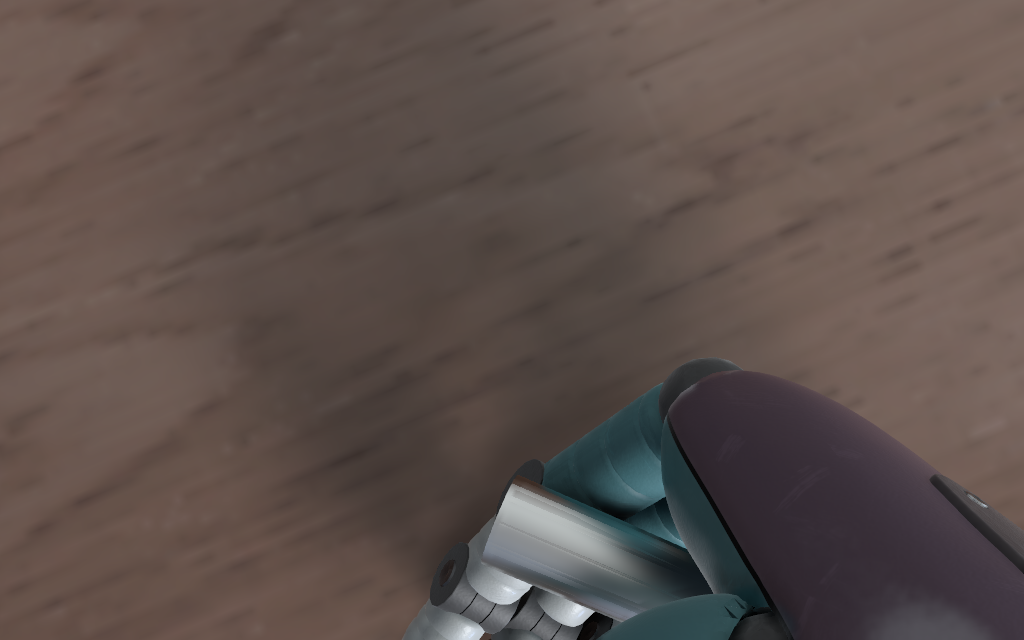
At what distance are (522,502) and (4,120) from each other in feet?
0.55

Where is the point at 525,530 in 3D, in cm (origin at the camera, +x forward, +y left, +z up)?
(14.8, -0.2, -3.6)

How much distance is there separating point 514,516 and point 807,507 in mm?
61

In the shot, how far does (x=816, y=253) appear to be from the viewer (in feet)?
0.70

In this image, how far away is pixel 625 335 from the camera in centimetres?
21.1

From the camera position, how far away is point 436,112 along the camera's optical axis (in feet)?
0.71

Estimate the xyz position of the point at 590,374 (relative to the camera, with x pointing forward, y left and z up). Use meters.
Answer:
(0.211, -0.019, -0.013)

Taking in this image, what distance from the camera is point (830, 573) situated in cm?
9.0

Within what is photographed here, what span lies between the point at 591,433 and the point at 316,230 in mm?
93

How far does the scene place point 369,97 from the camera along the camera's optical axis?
8.52 inches

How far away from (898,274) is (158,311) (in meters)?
0.18

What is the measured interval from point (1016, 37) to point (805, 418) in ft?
0.51

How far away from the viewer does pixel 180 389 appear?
0.694 feet

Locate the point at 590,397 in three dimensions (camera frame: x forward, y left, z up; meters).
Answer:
(0.210, -0.019, -0.019)

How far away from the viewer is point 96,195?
0.707 feet

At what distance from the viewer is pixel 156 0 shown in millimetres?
219

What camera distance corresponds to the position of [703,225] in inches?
8.38

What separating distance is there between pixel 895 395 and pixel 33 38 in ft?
0.76
